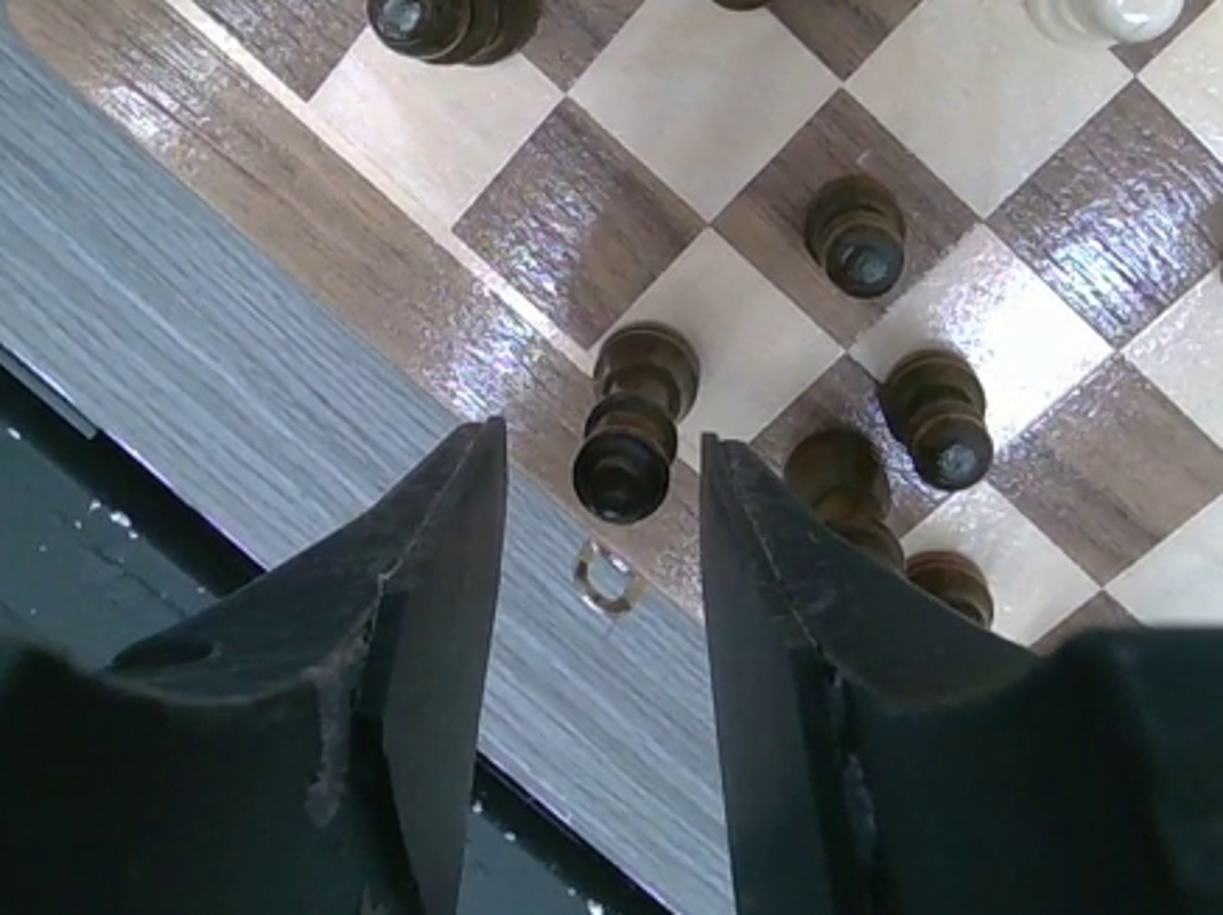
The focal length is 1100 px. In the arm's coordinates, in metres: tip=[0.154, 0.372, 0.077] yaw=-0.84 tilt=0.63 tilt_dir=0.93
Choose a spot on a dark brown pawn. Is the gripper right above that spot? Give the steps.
Dark brown pawn: pixel (647, 370)
Where the gripper would land: (596, 458)
Offset right in the picture ≈ 0.005 m
Offset up in the picture ≈ 0.007 m
Picture right, in the arm's axes = (cos(yaw), sin(yaw)) = (cos(-0.84), sin(-0.84)) = (0.667, -0.745)
Picture up, in the arm's axes = (-sin(yaw), cos(yaw)) = (0.745, 0.667)
Move = offset right × picture right + offset up × picture up = 0.005 × (0.667, -0.745) + 0.007 × (0.745, 0.667) = (0.009, 0.001) m
New position = tip + move = (0.154, 0.372) + (0.009, 0.001) = (0.163, 0.373) m
Distance to move = √(0.009² + 0.001²) = 0.009 m
Lined up (within 0.02 m)? 0.009 < 0.02, so yes
